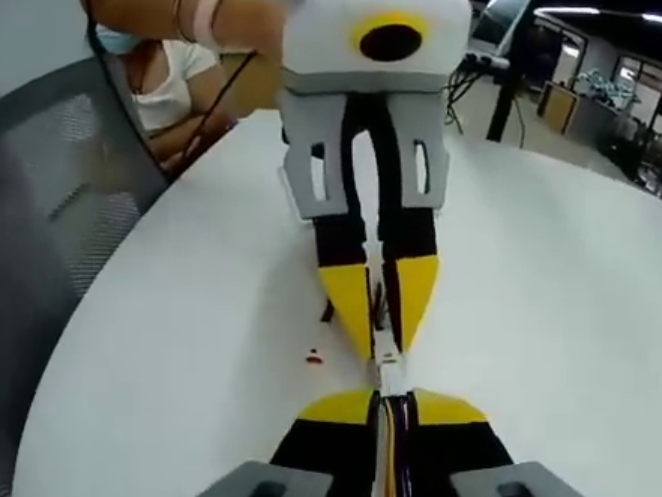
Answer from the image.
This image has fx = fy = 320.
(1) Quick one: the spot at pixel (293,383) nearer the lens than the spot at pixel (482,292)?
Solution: yes
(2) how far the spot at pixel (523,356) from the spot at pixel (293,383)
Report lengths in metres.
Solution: 0.149 m
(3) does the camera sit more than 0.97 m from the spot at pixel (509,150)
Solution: no
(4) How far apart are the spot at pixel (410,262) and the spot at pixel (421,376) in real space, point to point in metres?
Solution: 0.074 m
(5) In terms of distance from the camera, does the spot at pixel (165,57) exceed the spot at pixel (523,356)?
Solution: yes
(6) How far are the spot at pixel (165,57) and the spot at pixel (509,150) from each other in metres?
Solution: 0.709 m
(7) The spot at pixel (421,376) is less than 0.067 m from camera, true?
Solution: no
